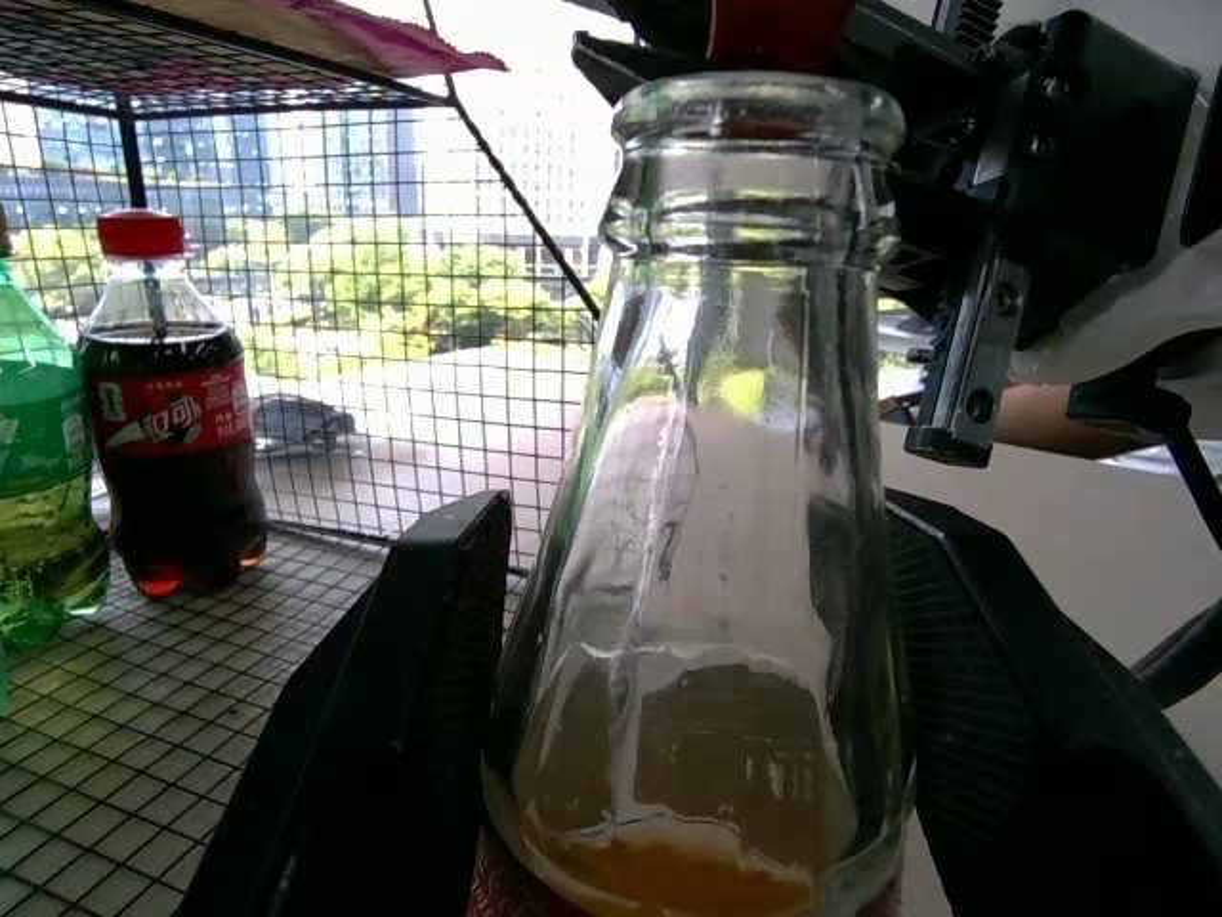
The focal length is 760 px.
In this image, the depth of the cap seen at x=128, y=234 is roughly 28.3 cm.
A grasp on the cap seen at x=128, y=234 requires a jaw opening of about 1.8 cm.
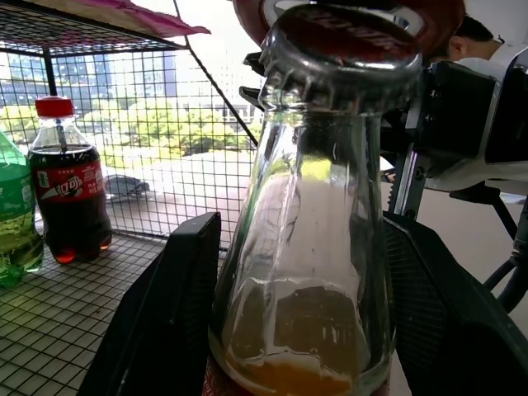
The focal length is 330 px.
In this image, the depth of the cap seen at x=50, y=106 is roughly 28.5 cm.
